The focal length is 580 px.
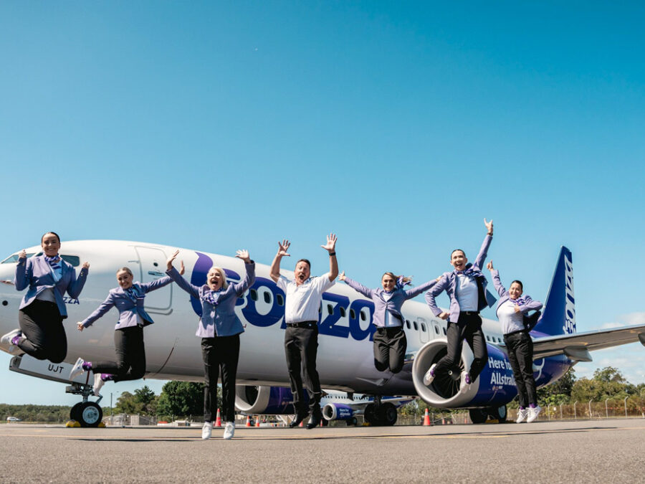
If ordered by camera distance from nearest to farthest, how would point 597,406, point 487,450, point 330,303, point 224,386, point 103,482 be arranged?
point 103,482, point 487,450, point 224,386, point 330,303, point 597,406

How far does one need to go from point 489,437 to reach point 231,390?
94.8 inches

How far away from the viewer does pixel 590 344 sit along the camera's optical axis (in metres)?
11.8

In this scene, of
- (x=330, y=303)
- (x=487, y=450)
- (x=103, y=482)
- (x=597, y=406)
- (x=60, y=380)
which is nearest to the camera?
(x=103, y=482)

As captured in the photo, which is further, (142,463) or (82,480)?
(142,463)

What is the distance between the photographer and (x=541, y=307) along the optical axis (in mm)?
7483

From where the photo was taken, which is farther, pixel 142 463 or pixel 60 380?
pixel 60 380

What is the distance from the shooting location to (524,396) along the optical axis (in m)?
7.48

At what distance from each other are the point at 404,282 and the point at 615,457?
4.32 m

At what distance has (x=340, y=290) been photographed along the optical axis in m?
11.5

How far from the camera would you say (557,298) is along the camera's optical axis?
665 inches

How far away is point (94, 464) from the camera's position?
2.71 meters

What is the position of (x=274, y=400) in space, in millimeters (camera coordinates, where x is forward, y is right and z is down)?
(12290, -1006, 3342)

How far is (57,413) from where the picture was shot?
65.0 feet

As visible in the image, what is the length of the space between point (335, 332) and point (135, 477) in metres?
8.52

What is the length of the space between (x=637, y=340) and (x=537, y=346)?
7.68ft

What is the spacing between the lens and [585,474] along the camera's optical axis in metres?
2.26

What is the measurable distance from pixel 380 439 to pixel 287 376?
5188 mm

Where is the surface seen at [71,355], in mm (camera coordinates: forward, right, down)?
(7666, -3319, 1499)

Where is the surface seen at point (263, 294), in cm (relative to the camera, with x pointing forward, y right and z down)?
(966, -98, 87)

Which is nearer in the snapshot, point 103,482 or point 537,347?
point 103,482

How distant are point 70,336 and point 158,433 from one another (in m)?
1.71

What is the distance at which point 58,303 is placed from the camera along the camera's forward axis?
18.3ft
